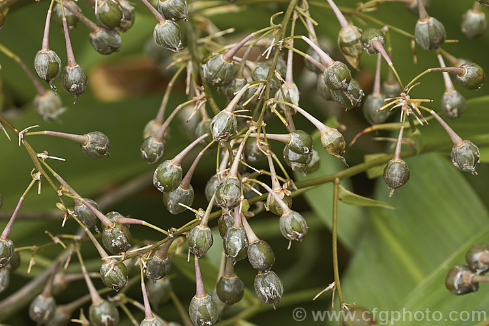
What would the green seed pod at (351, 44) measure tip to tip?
1.2 centimeters end to end.

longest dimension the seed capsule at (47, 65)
My estimate is 1.0 centimeters.

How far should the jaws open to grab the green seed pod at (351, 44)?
The green seed pod at (351, 44): about 0.6 centimeters.

